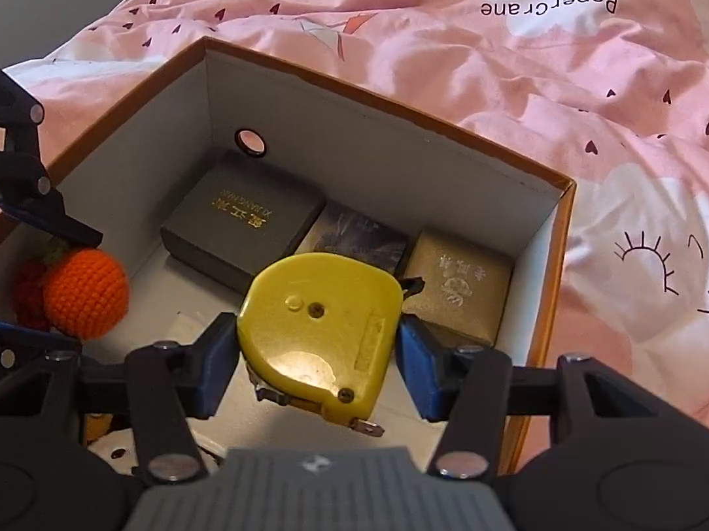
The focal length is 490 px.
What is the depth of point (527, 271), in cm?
23.6
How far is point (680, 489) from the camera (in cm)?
4.1
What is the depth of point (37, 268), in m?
0.19
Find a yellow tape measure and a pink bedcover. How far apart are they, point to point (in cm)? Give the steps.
Yellow tape measure: pixel (320, 330), depth ~ 13.8 cm
Pink bedcover: pixel (621, 63), depth ~ 42.6 cm
Offset in the image plane ~ 36.6 cm
Depth offset = 42.6 - 13.8 = 28.8 cm
Total distance = sqrt(offset in the image plane**2 + depth offset**2) = sqrt(36.6**2 + 28.8**2) = 46.6 cm
